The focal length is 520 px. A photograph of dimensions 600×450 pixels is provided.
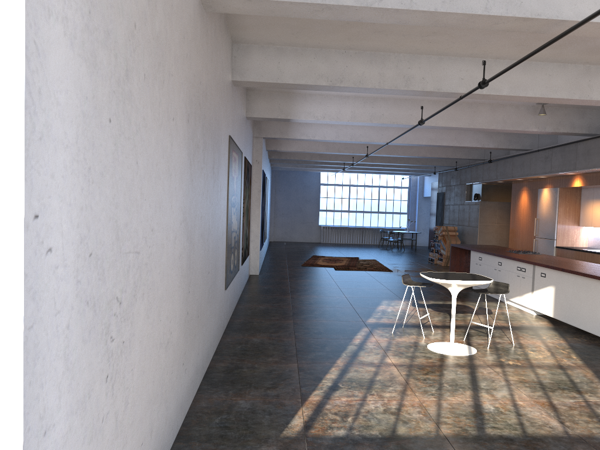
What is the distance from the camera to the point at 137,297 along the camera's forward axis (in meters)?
2.72

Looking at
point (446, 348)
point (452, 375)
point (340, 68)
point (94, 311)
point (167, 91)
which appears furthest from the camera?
point (340, 68)

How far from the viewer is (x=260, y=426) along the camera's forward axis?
4.14 meters

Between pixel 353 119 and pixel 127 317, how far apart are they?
27.2ft

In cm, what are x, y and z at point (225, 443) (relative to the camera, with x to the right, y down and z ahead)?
(-71, 153, 383)

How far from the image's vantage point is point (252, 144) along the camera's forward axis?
12.4m

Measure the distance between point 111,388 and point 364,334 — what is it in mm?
5283

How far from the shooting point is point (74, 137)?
1820mm

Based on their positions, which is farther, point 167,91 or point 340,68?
point 340,68

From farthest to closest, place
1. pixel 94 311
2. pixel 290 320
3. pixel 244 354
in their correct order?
1. pixel 290 320
2. pixel 244 354
3. pixel 94 311

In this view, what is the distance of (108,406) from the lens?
7.53 ft

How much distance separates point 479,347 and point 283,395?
123 inches

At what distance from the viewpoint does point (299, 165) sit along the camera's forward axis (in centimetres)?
2252

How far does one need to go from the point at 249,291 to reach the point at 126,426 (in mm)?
8051

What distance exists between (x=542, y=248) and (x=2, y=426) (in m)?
13.1

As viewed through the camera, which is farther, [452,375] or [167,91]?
[452,375]

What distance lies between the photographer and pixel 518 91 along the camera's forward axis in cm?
746

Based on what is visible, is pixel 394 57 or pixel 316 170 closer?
pixel 394 57

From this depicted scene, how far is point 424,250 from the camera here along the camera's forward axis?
2352 cm

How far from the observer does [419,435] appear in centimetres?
409

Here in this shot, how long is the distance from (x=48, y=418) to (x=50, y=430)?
46 millimetres

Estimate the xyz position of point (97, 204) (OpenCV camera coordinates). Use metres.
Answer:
(-0.90, -0.13, 2.07)

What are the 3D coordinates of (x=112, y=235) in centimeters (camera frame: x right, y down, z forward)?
(-92, 0, 227)
